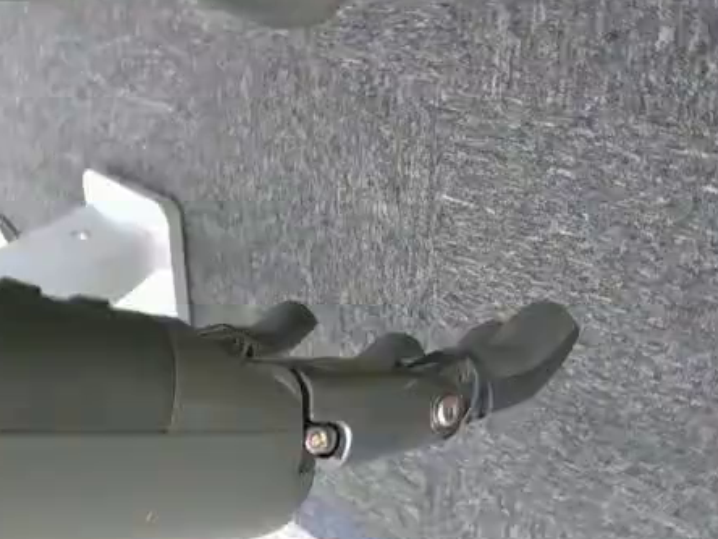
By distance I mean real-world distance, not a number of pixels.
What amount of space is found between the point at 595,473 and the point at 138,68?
862 millimetres

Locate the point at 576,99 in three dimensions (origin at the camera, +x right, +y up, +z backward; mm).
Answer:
(196, 153, -622)

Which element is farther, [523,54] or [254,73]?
[254,73]

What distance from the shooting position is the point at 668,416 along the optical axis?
26.52 inches

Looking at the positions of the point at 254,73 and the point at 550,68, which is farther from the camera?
the point at 254,73

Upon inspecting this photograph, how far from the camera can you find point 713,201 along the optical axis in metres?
0.574

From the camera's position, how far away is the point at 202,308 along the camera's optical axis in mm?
1187

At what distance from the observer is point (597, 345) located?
69.8 cm

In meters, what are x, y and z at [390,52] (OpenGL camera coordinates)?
(0.034, 0.231, -0.741)

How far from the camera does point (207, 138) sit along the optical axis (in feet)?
3.330

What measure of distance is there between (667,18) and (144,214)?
0.866 meters

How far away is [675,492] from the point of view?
69.8cm

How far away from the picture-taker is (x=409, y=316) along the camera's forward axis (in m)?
0.862

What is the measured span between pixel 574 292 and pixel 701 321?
4.81 inches

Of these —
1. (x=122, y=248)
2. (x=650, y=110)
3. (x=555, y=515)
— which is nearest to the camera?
(x=650, y=110)

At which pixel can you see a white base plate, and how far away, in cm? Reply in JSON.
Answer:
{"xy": [97, 245], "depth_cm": 114.9}

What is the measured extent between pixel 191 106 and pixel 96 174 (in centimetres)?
30.5

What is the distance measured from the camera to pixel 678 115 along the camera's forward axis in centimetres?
56.7
